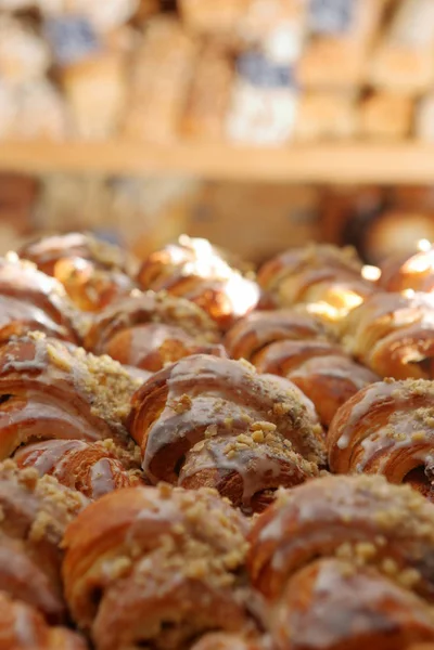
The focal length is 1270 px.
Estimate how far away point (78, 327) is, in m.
0.940
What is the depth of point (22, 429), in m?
0.722
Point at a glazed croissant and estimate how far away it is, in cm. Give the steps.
Pixel: (225, 429)
Edge pixels: (133, 407), (322, 455)
Span in the image = √((322 - 133)² + (455 - 407)²) = 195 px
True span ≈ 11.0 cm
Distance from the camera = focal length × true span / span in the image = 1270 × 11.0 / 195 = 71.6 cm
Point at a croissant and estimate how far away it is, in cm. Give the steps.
Pixel: (156, 569)
Edge pixels: (63, 573), (241, 564)
Span in the image = √((241 - 63)² + (573 - 564)²) = 178 px
True span ≈ 8.1 cm
Distance from the camera = focal length × true span / span in the image = 1270 × 8.1 / 178 = 57.8 cm
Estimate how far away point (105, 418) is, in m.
0.766
